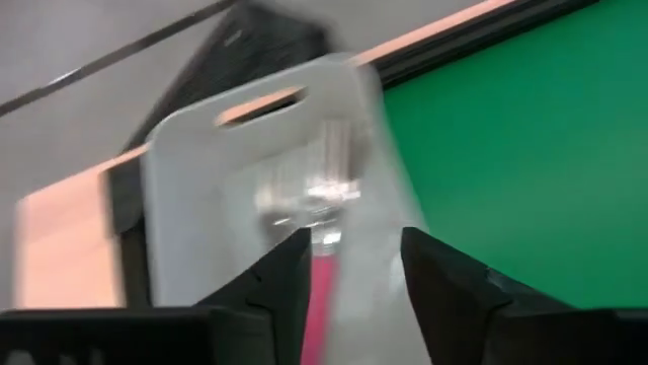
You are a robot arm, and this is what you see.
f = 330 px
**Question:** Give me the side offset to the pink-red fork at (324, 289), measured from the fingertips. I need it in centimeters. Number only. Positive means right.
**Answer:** -1.2

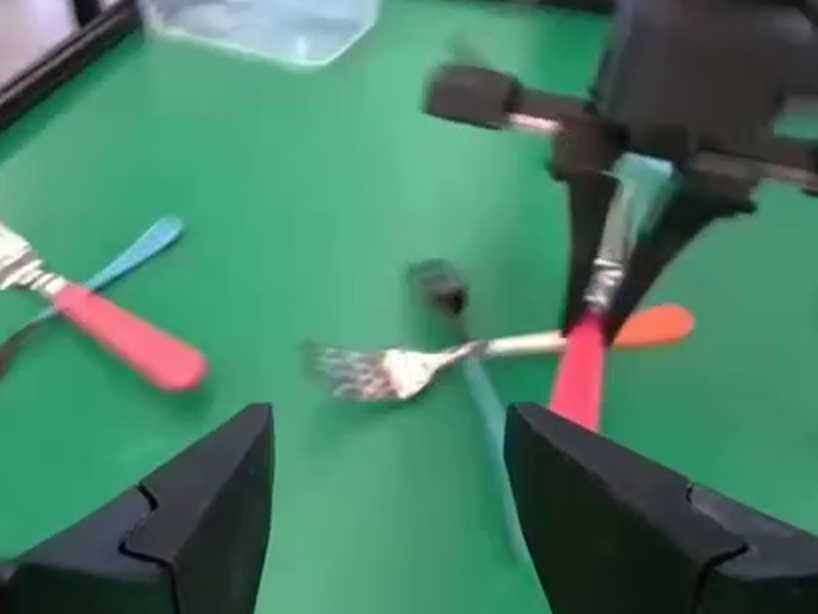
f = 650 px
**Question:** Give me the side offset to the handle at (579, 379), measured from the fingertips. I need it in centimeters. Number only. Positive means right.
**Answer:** +8.5

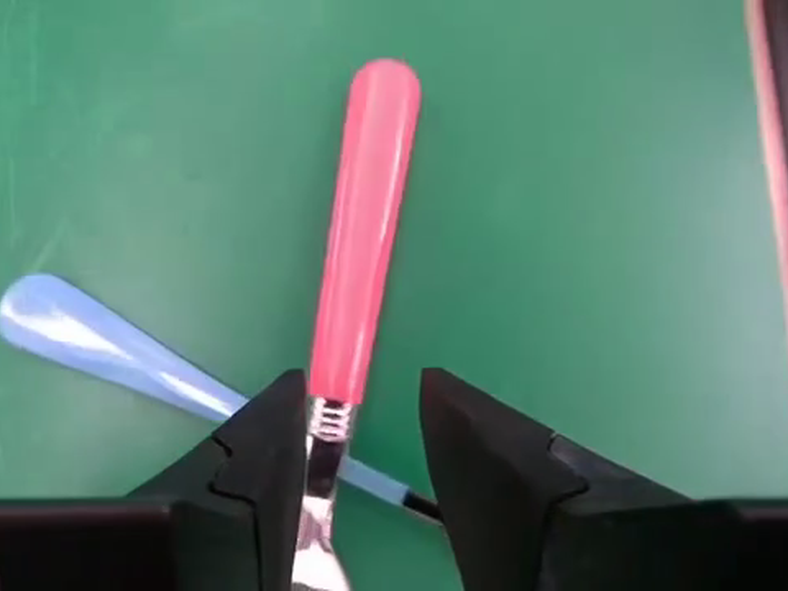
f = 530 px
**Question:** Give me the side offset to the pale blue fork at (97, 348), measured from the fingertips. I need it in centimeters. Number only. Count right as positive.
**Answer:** -6.6

